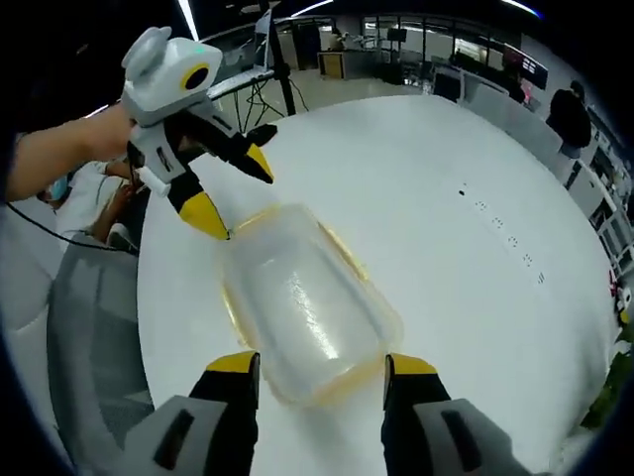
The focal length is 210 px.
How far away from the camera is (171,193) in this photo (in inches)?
5.11

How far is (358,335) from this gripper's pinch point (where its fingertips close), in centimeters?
8.9

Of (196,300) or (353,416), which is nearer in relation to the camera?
(353,416)

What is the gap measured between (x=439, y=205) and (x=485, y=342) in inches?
8.38

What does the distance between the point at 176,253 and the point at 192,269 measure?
6.2 centimetres

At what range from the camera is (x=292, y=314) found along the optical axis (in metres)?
0.227

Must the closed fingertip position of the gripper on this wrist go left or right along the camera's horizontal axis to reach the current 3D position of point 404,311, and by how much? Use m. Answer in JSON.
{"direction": "right", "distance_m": 0.085}

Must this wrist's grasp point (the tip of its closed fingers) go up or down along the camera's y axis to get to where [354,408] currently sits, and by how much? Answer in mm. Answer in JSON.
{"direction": "down", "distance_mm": 100}

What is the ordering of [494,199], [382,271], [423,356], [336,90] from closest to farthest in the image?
[423,356] < [382,271] < [494,199] < [336,90]

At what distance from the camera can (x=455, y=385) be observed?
0.512 ft

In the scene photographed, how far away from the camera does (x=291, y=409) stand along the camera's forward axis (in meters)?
0.171

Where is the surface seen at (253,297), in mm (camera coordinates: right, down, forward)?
(-80, 55, 243)

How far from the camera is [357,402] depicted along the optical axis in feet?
0.551

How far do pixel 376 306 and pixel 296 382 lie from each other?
0.391 ft

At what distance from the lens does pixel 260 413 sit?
0.169 meters

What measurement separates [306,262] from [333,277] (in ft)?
0.130

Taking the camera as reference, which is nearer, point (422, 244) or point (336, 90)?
point (422, 244)

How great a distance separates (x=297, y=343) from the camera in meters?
0.209

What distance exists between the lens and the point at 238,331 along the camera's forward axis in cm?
22.2

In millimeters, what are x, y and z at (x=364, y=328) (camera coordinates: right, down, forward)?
(49, 81, 209)

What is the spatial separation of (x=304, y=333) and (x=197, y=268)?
0.191 meters

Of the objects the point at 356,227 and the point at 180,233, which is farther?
the point at 180,233

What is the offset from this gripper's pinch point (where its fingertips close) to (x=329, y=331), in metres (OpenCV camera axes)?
(0.001, 0.029, 0.084)

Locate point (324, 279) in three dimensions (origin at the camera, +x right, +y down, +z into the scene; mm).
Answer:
(7, 31, 245)

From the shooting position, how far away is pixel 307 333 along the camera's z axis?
21.3cm

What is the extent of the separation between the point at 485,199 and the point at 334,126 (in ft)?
1.268

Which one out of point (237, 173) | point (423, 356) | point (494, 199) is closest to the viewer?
point (423, 356)
